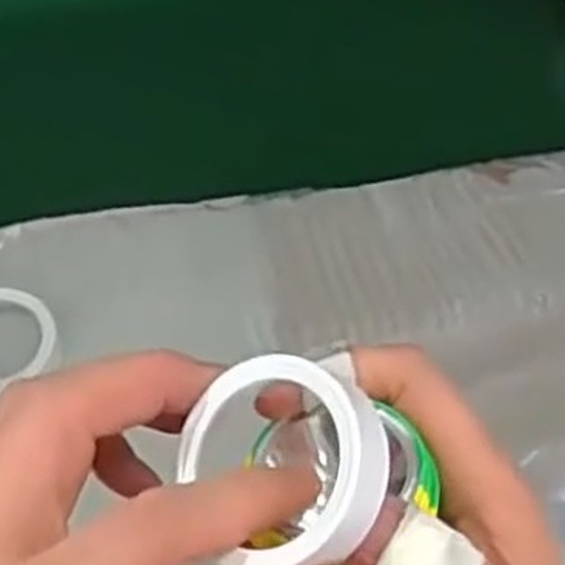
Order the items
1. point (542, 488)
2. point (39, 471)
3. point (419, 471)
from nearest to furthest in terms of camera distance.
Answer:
point (39, 471) → point (419, 471) → point (542, 488)

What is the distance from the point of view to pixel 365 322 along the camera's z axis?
47.3 centimetres

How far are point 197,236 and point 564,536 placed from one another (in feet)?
0.73

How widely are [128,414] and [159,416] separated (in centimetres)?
1.2

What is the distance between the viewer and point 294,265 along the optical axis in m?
0.49

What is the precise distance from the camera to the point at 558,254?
1.624 feet

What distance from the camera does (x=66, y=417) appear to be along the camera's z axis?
0.771 feet

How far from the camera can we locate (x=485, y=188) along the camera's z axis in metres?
0.52

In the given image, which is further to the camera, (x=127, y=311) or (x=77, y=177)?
(x=77, y=177)

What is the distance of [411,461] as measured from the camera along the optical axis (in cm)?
26.0

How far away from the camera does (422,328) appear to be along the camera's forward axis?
0.47 meters

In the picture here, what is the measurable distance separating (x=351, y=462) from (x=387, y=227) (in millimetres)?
285

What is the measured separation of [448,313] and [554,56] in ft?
0.81

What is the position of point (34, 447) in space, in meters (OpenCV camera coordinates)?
(-0.056, 0.037, 0.232)

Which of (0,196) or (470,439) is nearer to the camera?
(470,439)

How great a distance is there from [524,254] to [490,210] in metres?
0.03

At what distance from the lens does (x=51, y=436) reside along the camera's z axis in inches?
9.18

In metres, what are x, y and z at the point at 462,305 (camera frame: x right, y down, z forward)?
(0.085, 0.011, 0.477)

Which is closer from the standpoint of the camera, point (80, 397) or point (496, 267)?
point (80, 397)

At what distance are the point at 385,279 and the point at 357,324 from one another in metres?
0.03

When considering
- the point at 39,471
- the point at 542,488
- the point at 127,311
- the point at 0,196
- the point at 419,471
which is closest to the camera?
the point at 39,471

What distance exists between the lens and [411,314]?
1.559ft

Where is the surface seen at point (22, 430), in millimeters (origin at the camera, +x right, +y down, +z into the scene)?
(-58, 33, 232)
